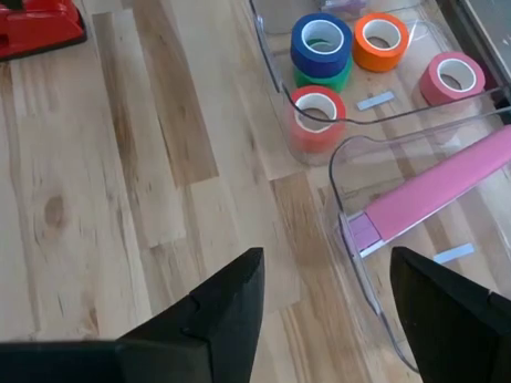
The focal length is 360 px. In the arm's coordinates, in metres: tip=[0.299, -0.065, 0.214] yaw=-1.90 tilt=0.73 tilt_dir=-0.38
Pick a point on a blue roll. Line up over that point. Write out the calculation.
Blue roll: pixel (320, 61)
Spot straight below the gripper: (296, 311)
Offset right in the image ≈ 0.019 m
Offset up in the image ≈ 0.228 m
Image right, in the arm's axes = (cos(yaw), sin(yaw)) = (cos(-1.90), sin(-1.90)) = (-0.323, -0.946)
Image up, in the arm's axes = (-sin(yaw), cos(yaw)) = (0.946, -0.323)
Move = offset right · image right + offset up · image up = 0.019 · (-0.323, -0.946) + 0.228 · (0.946, -0.323) = (0.210, -0.092) m
New position = tip + move = (0.299, -0.065) + (0.210, -0.092) = (0.509, -0.157) m
Length of the move = √(0.210² + (-0.092)²) = 0.229 m
Lined up before moving (within 0.02 m)? 0.229 ≥ 0.02, so no
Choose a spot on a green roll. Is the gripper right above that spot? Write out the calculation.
Green roll: pixel (334, 82)
Spot straight below the gripper: (296, 311)
Offset right in the image ≈ 0.037 m
Offset up in the image ≈ 0.227 m
Image right, in the arm's axes = (cos(yaw), sin(yaw)) = (cos(-1.90), sin(-1.90)) = (-0.323, -0.946)
Image up, in the arm's axes = (-sin(yaw), cos(yaw)) = (0.946, -0.323)
Move = offset right · image right + offset up · image up = 0.037 · (-0.323, -0.946) + 0.227 · (0.946, -0.323) = (0.203, -0.108) m
New position = tip + move = (0.299, -0.065) + (0.203, -0.108) = (0.502, -0.173) m
Length of the move = √(0.203² + (-0.108)²) = 0.230 m
Lined up (within 0.02 m)? 0.230 ≥ 0.02, so no
